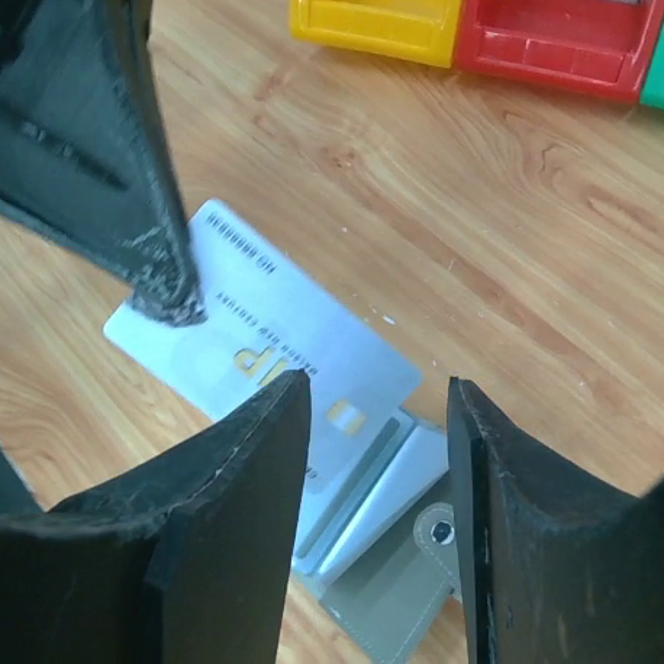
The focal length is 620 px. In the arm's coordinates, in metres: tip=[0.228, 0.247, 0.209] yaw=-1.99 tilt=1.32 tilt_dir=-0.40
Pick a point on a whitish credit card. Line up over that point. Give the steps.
Whitish credit card: at (277, 326)
Where the gripper would land: (421, 489)
Error right in the image ≈ -0.035 m
Error up in the image ≈ 0.029 m
Image right, in the arm's axes = (cos(yaw), sin(yaw)) = (cos(-1.99), sin(-1.99)) = (-0.407, -0.913)
Image up, in the arm's axes = (-sin(yaw), cos(yaw)) = (0.913, -0.407)
Move = error right * image right + error up * image up = -0.035 * (-0.407, -0.913) + 0.029 * (0.913, -0.407) = (0.041, 0.020) m
Goal = tip + move = (0.228, 0.247) + (0.041, 0.020) = (0.269, 0.267) m
Length of the move = sqrt(0.041^2 + 0.020^2) = 0.046 m
Lined up to begin with (within 0.02 m)? 0.046 >= 0.02, so no
